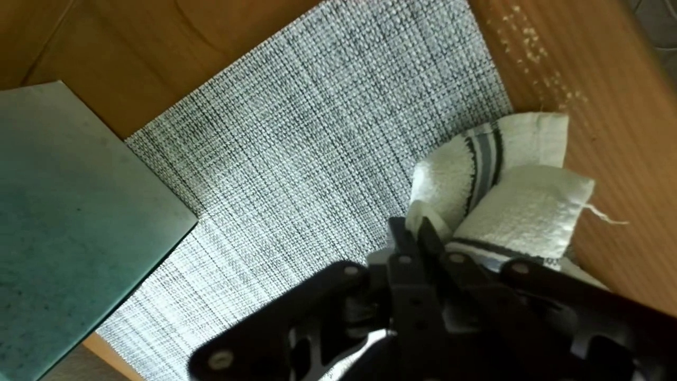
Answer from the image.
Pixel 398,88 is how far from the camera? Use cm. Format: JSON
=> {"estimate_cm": 19.8}
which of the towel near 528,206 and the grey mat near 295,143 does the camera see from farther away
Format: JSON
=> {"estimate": "grey mat"}
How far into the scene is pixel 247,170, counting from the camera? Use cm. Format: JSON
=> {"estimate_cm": 22.9}
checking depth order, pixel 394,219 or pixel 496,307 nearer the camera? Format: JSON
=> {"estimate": "pixel 496,307"}
